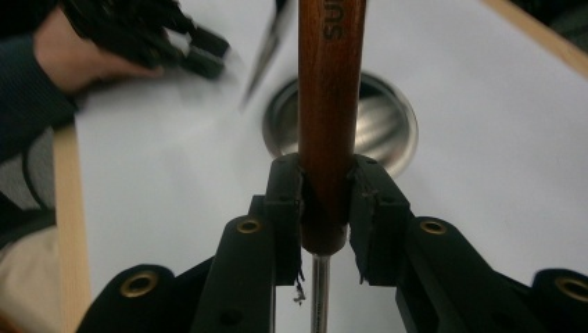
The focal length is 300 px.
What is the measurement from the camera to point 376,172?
0.09 m

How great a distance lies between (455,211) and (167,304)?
0.25 meters

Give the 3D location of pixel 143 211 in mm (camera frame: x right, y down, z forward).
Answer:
(-129, 39, 258)

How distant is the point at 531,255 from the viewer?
226mm

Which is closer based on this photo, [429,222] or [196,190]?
[429,222]

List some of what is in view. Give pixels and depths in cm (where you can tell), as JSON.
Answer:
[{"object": "thin metal shaft", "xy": [319, 292]}, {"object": "wooden handle", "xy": [330, 104], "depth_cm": 8.5}]

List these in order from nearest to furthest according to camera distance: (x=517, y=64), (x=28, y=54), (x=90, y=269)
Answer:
(x=90, y=269)
(x=28, y=54)
(x=517, y=64)

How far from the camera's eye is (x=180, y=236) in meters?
0.24

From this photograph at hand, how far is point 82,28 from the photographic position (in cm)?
25.5

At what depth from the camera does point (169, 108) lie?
1.037 ft

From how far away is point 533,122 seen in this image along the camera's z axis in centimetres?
28.7

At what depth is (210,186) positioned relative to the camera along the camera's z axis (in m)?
0.27

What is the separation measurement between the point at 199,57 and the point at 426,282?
306mm

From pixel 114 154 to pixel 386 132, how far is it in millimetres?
260

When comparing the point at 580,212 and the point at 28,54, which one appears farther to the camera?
the point at 28,54

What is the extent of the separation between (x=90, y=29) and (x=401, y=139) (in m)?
0.29

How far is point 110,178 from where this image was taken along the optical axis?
0.28m

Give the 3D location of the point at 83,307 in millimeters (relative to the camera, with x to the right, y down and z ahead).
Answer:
(-155, 105, 221)
